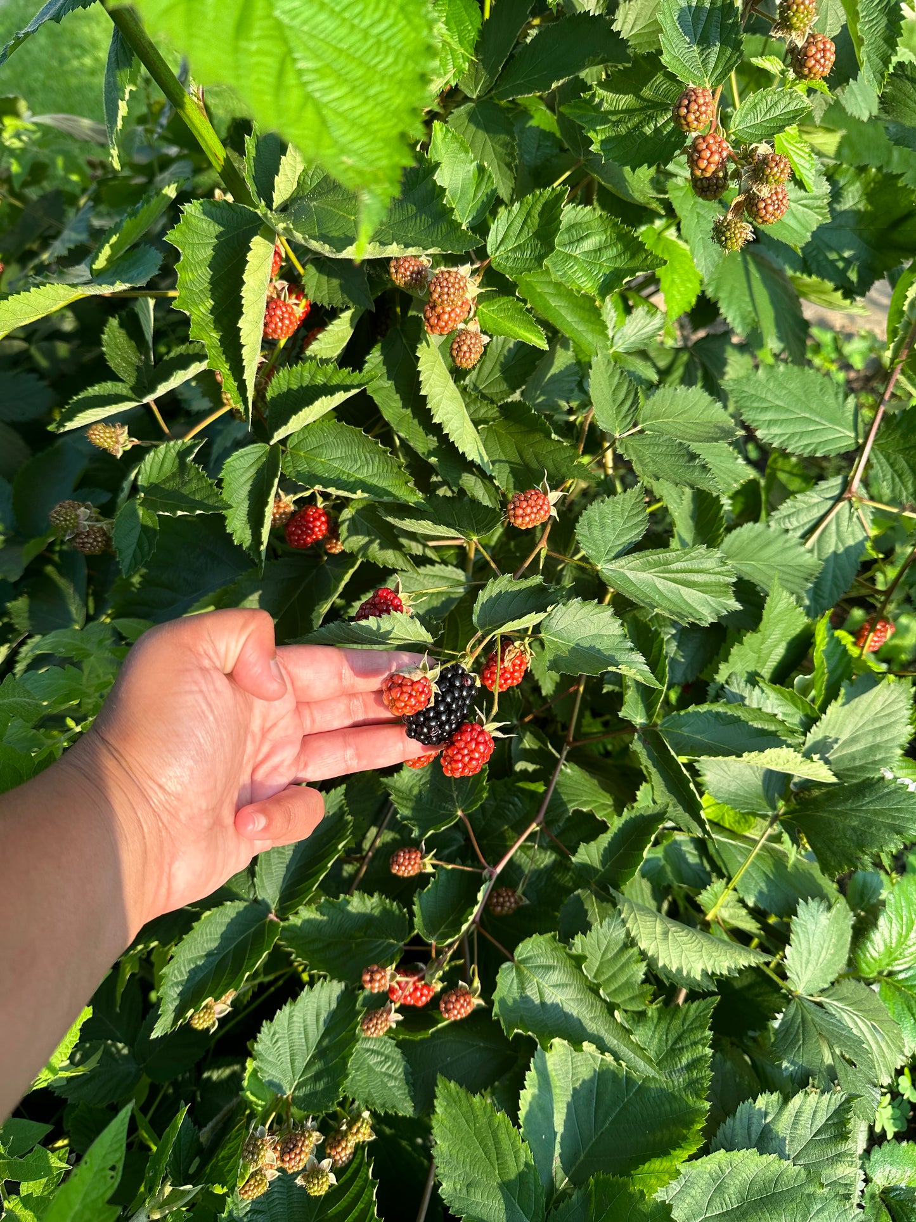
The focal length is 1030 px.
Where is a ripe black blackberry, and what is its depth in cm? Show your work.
Pixel: (444, 708)
Edges: (420, 742), (466, 672)
Size in pixels = √((466 − 420)² + (742 − 672)²) = 84 px
True size ≈ 2.7 cm
Distance = focal length × true size / size in pixels = 1030 × 2.7 / 84 = 33.1 cm
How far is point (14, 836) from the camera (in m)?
0.298
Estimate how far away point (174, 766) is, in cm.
34.3
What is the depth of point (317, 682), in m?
0.385
